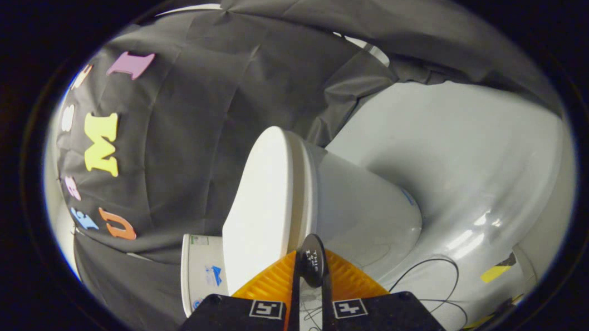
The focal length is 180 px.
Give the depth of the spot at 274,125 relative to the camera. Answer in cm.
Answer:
95.6 centimetres
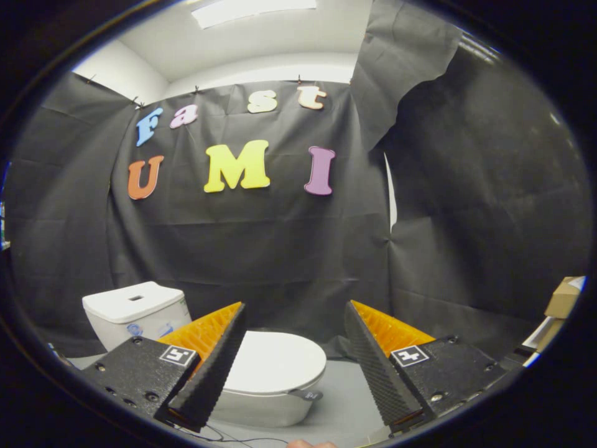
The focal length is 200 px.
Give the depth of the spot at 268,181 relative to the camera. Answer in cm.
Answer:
109.6 centimetres
